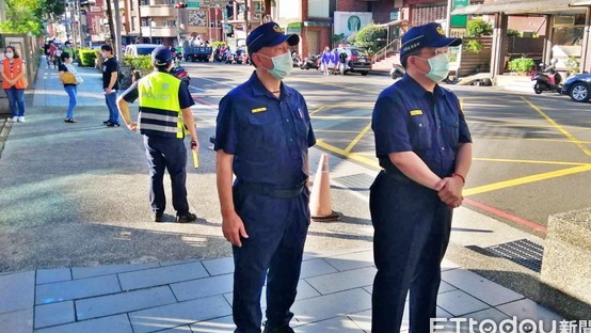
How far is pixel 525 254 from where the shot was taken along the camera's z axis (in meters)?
5.14

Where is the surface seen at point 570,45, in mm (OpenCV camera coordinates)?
(13723, -6049, 26164)

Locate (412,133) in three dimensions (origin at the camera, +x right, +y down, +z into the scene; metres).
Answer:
(0.65, -0.18, 2.94)

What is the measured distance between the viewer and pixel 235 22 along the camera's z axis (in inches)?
2673

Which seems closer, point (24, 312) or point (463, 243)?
point (24, 312)

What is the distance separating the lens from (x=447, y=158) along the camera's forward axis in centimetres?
305

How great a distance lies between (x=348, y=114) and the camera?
14383mm

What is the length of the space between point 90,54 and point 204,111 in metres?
21.9

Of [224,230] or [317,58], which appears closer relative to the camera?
[224,230]

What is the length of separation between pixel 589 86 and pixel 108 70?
1531cm

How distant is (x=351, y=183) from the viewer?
304 inches

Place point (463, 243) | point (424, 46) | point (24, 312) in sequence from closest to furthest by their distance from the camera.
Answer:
point (424, 46) < point (24, 312) < point (463, 243)

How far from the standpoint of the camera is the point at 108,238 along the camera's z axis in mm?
5266

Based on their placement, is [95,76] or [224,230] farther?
[95,76]

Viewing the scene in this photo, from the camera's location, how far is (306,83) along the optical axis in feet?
78.6

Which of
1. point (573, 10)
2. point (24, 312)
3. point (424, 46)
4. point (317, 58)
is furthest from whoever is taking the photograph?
point (317, 58)

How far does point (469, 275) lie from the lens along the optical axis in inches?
176

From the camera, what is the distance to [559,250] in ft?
12.6

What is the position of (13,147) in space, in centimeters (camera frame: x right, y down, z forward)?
(-504, -33, 951)

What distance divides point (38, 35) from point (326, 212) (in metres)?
43.7

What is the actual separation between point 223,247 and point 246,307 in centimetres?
197

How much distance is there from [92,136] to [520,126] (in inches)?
379

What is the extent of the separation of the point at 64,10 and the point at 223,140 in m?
69.0
